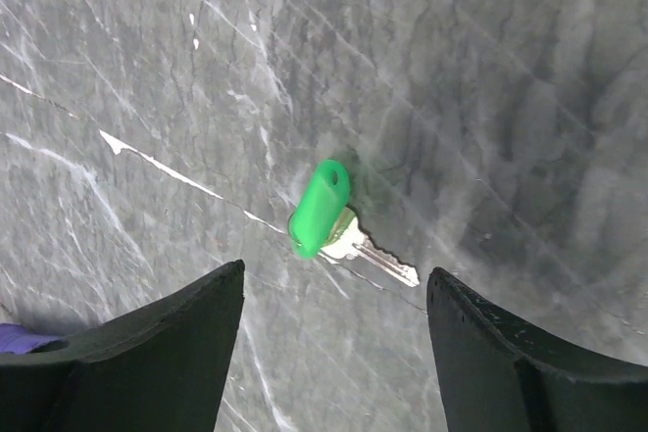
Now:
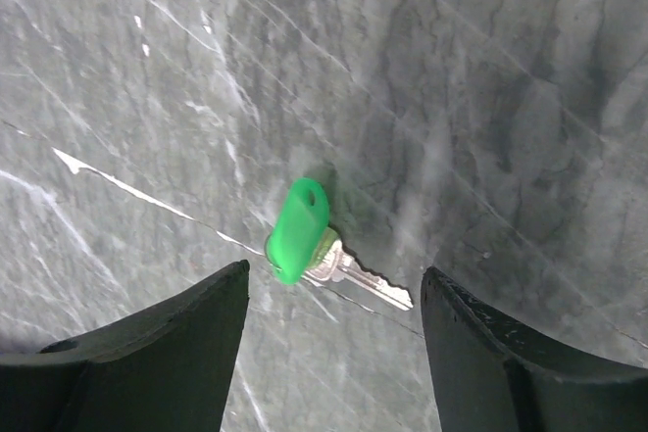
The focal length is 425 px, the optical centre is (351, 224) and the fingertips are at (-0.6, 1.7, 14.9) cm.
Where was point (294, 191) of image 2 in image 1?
[319, 173]
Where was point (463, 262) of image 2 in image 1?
[466, 242]
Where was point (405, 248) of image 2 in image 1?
[415, 228]
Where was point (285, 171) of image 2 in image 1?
[312, 156]
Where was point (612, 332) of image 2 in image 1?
[597, 310]
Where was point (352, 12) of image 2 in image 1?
[382, 17]
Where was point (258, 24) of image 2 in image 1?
[299, 25]
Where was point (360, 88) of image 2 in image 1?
[384, 83]
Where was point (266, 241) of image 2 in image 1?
[288, 220]
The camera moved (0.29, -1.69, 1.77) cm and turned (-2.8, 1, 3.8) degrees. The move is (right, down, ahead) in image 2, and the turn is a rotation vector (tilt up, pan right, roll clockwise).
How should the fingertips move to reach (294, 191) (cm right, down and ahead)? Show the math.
Same point in image 1: (319, 173)
Lens distortion: small
Without the rotation = (319, 173) rotated by (2.8, -1, -3.8) degrees = (307, 154)
Disparity in y = 154 − 191 = -37 px
Pixels from centre = 154 − 224 = -70 px
Depth = (focal length × move down − pixels from centre × move ahead) ÷ disparity = (425 × (-1.69) − (-70) × 1.77) ÷ (-37) = (-718.25 − (-123.9)) ÷ (-37) = -594.35 ÷ (-37) = 16.1 cm
Right of the camera = (x − centre x) × depth ÷ focal length = (294 − 351) × 16.1 ÷ 425 = -2.2 cm
Down from the camera = (y − centre y) × depth ÷ focal length = (191 − 224) × 16.1 ÷ 425 = -1.3 cm
Offset = (right, down, depth) − fingertips = (-2.2, -1.3, 16.1) − (-0.6, 1.7, 14.9) = (-1.6, -3.0, 1.2) cm
Would the fingertips close on that exact spot? no
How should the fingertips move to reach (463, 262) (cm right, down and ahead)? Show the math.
Same point in image 1: (466, 242)
Lens distortion: small
Without the rotation = (466, 242) rotated by (2.8, -1, -3.8) degrees = (458, 214)
Disparity in y = 214 − 262 = -48 px
Pixels from centre = 214 − 224 = -10 px
Depth = (focal length × move down − pixels from centre × move ahead) ÷ disparity = (425 × (-1.69) − (-10) × 1.77) ÷ (-48) = (-718.25 − (-17.7)) ÷ (-48) = -700.55 ÷ (-48) = 14.6 cm
Right of the camera = (x − centre x) × depth ÷ focal length = (463 − 351) × 14.6 ÷ 425 = 3.8 cm
Down from the camera = (y − centre y) × depth ÷ focal length = (262 − 224) × 14.6 ÷ 425 = 1.3 cm
Offset = (right, down, depth) − fingertips = (3.8, 1.3, 14.6) − (-0.6, 1.7, 14.9) = (4.4, -0.4, -0.3) cm
Would the fingertips close on that exact spot? maybe
